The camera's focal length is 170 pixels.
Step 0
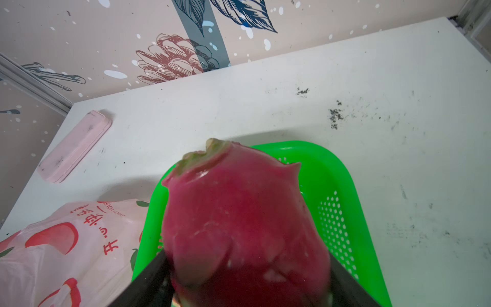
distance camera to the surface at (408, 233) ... 24.1 cm
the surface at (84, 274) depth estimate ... 19.3 cm
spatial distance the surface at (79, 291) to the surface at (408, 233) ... 41.4 cm
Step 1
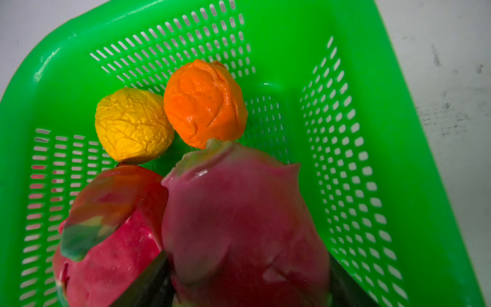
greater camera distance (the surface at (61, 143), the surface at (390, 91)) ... the surface at (61, 143)
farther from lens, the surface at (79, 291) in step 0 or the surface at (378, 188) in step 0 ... the surface at (378, 188) in step 0
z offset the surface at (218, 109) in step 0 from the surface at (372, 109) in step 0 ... 9.9 cm
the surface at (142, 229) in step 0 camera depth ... 24.6 cm
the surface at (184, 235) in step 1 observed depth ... 7.2 cm
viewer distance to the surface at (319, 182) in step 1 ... 14.5 cm
